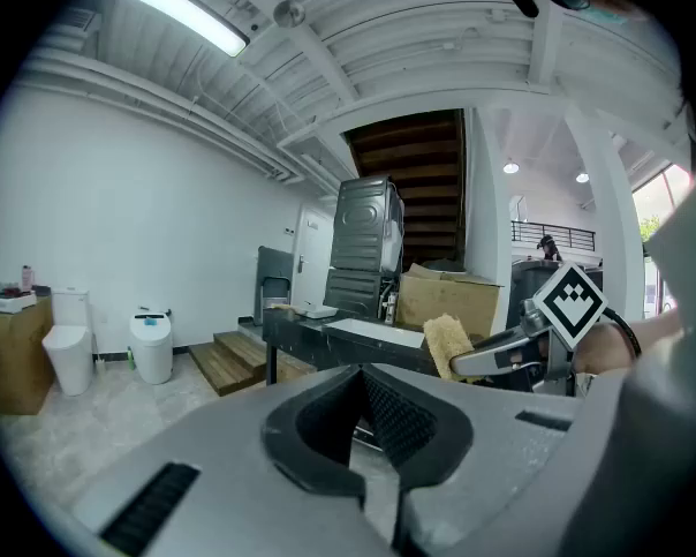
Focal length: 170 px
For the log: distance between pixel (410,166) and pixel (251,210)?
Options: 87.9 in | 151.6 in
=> 87.9 in
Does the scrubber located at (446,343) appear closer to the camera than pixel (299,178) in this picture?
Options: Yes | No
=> Yes
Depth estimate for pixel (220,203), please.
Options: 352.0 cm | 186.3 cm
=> 186.3 cm
